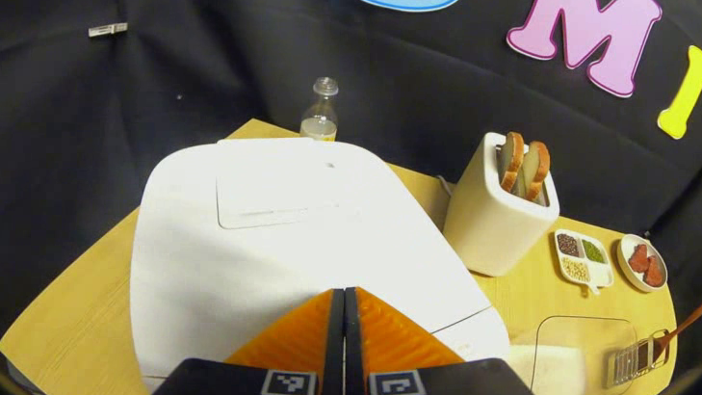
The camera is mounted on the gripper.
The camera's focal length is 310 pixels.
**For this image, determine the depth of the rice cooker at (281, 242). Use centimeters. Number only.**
20.8

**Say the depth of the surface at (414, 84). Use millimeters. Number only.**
558

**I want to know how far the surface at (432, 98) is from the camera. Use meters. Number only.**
0.571

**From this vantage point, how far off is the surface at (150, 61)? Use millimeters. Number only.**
565

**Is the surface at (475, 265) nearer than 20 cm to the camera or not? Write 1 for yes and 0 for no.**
0

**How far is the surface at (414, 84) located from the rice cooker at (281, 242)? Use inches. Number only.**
19.1

